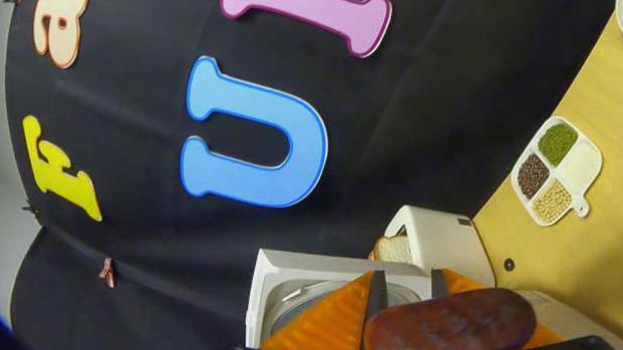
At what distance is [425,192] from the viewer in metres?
0.650

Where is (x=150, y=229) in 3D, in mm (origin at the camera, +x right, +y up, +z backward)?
(-402, -159, -713)

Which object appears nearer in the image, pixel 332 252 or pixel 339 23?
pixel 339 23

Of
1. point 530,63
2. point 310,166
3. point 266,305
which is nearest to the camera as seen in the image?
point 266,305

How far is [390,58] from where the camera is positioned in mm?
493

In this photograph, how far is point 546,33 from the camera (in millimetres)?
405

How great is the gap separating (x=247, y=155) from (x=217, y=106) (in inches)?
4.88

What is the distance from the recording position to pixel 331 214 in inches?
26.64

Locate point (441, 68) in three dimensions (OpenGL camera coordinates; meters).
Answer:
(0.217, 0.206, -0.489)

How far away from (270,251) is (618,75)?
1.757 ft

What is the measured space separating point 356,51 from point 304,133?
196 millimetres

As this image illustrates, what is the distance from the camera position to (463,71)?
1.588ft

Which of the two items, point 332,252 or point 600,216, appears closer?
point 600,216

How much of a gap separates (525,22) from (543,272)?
488 mm

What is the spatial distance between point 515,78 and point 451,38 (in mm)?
153

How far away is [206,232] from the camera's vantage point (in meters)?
0.698

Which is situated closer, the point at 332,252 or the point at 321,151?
the point at 321,151

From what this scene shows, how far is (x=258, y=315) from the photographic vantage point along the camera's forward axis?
292mm

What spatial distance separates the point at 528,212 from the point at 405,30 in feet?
1.366

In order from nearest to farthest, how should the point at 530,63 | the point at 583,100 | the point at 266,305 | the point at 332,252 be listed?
the point at 266,305 < the point at 583,100 < the point at 530,63 < the point at 332,252

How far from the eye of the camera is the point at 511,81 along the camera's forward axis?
47.8 centimetres

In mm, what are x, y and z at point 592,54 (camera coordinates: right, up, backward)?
(449, 216, -341)

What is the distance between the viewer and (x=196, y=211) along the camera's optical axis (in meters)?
0.685
